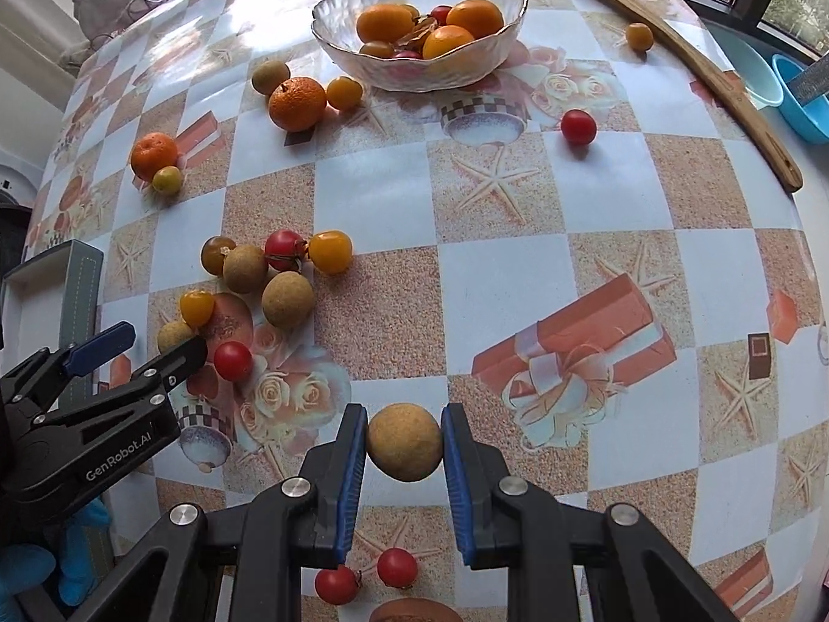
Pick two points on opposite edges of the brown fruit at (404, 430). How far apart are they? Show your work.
Physical size ≈ 2.4 cm
Edge pixels: (404, 402), (404, 482)
Apparent size = 482 − 402 = 80 px
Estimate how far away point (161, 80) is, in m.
0.265
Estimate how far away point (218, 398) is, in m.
0.197
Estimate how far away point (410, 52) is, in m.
0.181
